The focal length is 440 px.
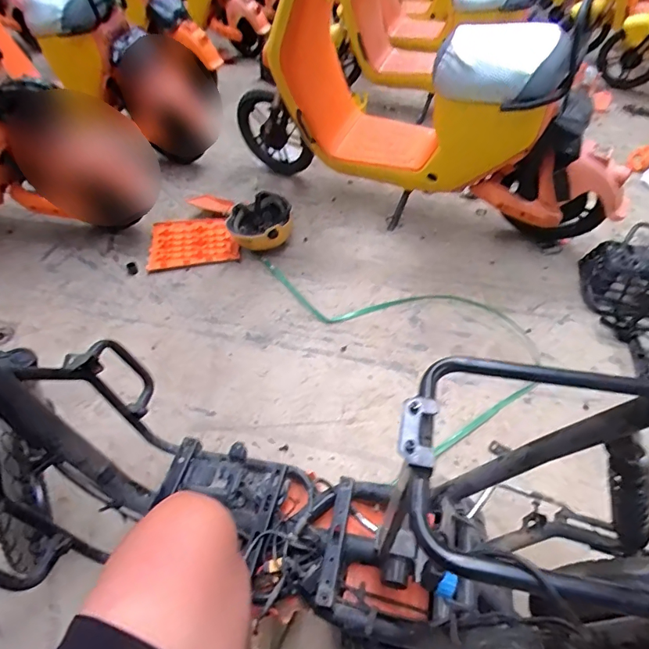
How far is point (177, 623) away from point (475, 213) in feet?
5.690

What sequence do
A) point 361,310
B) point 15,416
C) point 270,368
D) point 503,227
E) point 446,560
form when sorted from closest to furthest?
point 446,560 → point 15,416 → point 270,368 → point 361,310 → point 503,227

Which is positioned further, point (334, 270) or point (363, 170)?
point (363, 170)

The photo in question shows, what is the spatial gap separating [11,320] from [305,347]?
0.892 m

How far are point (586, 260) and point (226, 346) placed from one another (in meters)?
1.264

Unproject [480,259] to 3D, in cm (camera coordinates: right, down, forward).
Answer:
(57.3, -24.0, 160.0)

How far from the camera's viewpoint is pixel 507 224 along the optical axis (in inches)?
67.70

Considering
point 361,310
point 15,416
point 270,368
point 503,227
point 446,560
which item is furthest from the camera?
point 503,227

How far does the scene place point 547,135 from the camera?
4.317ft

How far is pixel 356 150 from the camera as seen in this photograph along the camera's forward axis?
1724mm

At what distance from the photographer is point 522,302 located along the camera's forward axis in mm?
1437

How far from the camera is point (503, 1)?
2.145 metres

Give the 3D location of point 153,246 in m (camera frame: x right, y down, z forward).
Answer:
(-0.623, -0.284, 1.588)

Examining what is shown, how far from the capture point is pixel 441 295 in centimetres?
143.2

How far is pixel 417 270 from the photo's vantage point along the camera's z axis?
59.21 inches

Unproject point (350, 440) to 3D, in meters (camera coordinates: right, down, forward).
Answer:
(0.065, 0.290, 1.089)

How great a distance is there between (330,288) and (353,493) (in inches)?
33.20

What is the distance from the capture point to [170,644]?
38.8 cm

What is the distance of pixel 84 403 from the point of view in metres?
1.143

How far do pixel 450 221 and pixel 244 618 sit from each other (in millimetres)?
1617

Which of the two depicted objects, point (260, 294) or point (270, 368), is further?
point (260, 294)

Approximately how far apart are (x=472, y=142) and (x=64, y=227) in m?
1.449

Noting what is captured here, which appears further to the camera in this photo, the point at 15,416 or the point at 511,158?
the point at 511,158
